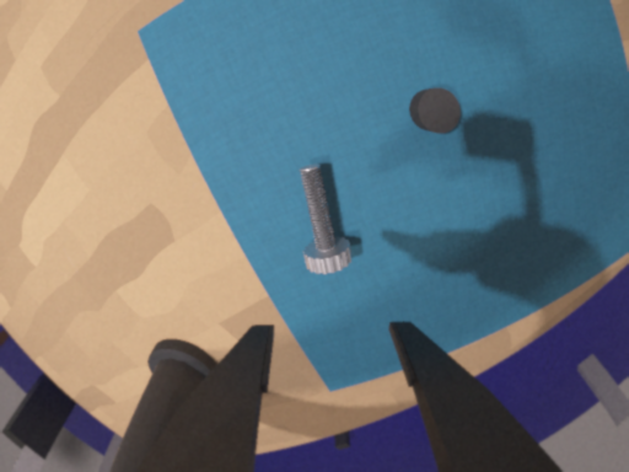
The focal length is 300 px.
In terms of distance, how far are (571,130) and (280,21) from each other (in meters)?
0.292

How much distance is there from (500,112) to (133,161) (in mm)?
325

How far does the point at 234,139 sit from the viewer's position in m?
0.222

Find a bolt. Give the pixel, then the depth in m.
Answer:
[326,246], 0.232 m

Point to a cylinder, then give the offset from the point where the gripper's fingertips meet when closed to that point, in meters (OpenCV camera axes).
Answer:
(435, 110), offset (0.081, -0.126, 0.083)

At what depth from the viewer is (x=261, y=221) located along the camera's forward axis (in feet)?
0.824

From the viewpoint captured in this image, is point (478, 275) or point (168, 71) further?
point (478, 275)

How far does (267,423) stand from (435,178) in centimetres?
39.5

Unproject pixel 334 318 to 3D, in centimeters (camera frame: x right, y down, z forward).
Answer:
(2.0, 8.3, 29.4)

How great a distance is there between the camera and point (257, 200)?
243 millimetres

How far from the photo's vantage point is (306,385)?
1.114 ft

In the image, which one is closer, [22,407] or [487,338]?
[487,338]

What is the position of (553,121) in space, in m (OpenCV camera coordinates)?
(0.229, -0.110, 0.209)

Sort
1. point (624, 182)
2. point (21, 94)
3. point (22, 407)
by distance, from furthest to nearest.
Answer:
point (22, 407), point (624, 182), point (21, 94)

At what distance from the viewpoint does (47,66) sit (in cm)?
18.1

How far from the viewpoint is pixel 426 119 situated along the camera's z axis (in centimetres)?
19.6

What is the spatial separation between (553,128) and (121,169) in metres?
0.409

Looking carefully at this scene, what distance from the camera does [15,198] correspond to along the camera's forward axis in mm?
235

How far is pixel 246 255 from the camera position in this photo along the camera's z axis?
0.264 meters
